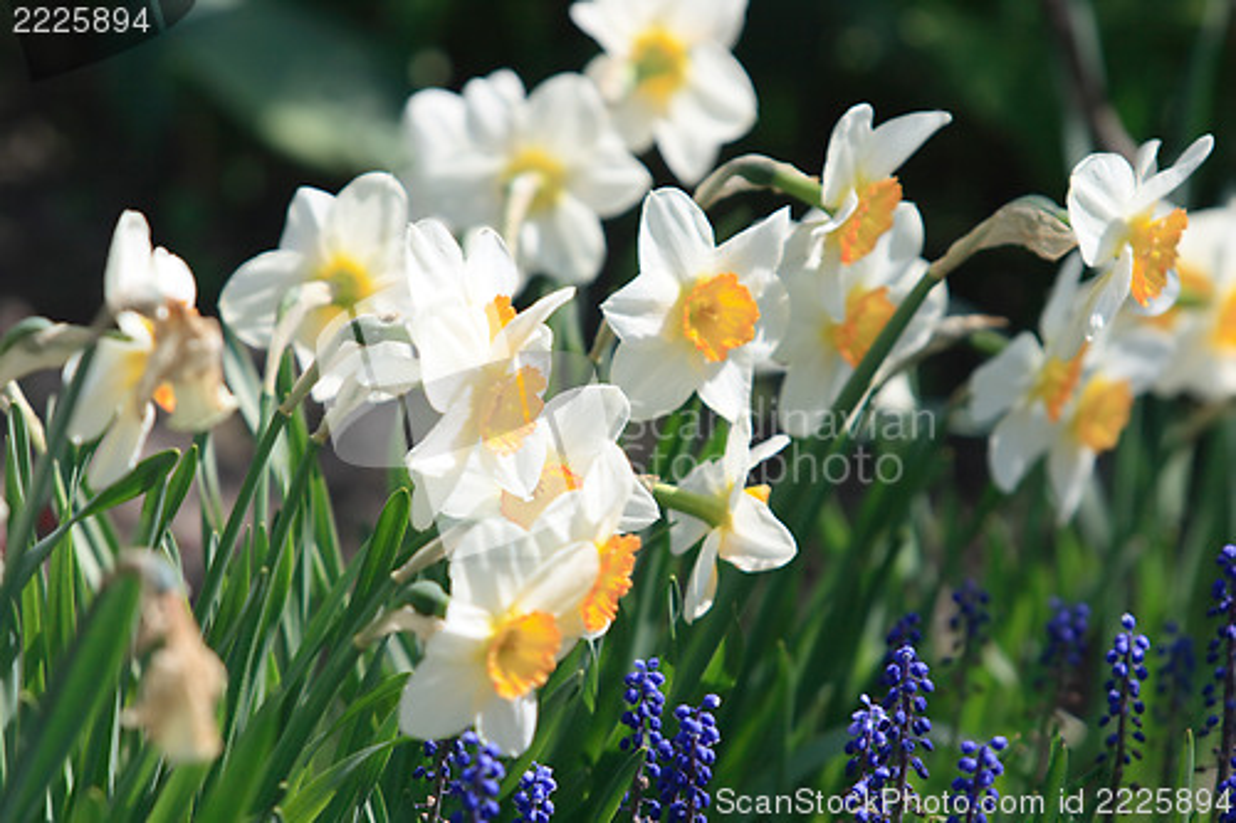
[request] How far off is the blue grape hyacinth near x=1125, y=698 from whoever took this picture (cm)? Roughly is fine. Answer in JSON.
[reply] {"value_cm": 54}
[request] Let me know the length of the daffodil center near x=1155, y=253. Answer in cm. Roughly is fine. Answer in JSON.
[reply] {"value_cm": 3}
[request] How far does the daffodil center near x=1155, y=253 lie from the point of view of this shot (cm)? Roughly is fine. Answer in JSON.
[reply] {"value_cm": 56}
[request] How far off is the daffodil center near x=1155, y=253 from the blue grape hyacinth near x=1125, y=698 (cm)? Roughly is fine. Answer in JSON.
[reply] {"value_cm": 12}
